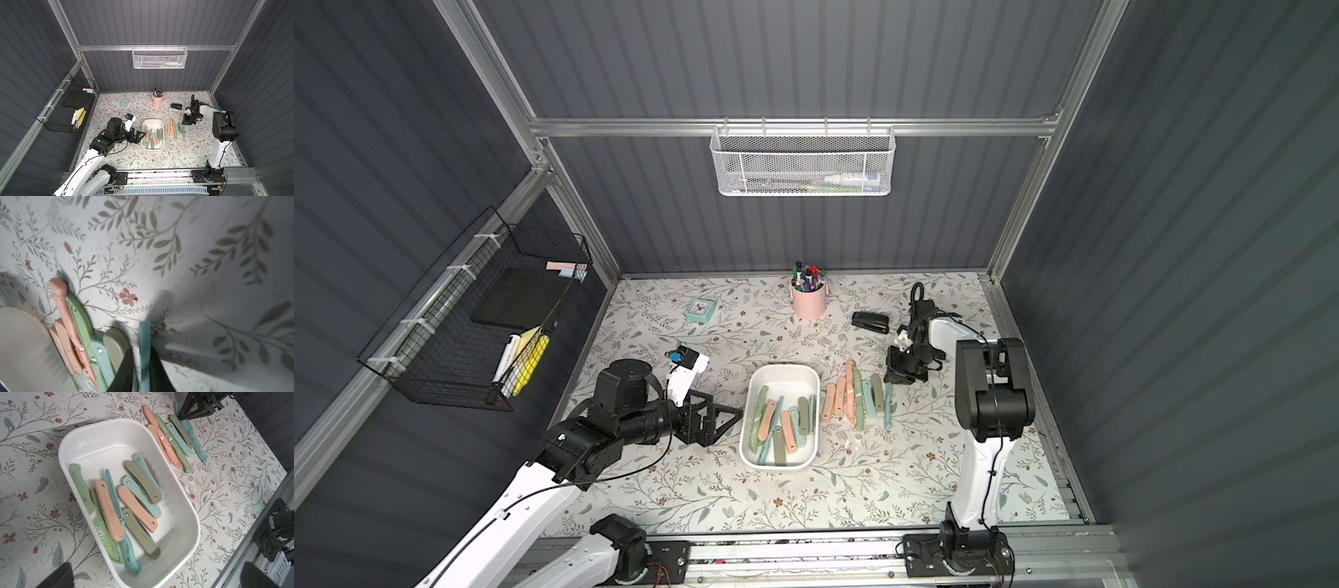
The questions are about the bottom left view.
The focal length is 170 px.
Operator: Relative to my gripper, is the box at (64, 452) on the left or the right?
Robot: left
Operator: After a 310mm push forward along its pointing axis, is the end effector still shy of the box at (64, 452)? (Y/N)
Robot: N
